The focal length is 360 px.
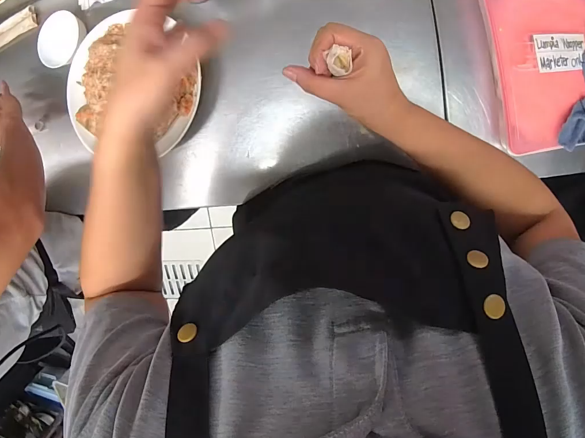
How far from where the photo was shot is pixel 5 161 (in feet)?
1.173

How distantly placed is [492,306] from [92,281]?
14.08 inches

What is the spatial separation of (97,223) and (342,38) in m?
0.282

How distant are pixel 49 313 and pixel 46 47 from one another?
48.2 cm

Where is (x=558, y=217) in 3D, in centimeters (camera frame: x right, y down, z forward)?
(28.1, 0.6, 29.6)

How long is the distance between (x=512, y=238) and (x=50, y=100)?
2.580 feet

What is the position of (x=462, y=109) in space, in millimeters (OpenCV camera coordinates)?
(273, -169, 499)

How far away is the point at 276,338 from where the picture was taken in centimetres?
21.0

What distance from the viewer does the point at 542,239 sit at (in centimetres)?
29.6

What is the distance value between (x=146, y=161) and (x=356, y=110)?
0.201 meters

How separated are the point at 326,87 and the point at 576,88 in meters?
0.481

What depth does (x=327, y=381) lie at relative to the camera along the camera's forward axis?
180 mm

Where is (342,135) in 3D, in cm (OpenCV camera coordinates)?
(7.7, -12.9, 53.7)

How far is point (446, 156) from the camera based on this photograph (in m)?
0.318

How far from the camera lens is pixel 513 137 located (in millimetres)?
459

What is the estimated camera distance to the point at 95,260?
313mm

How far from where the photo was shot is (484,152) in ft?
1.050

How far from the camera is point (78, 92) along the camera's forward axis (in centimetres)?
46.8
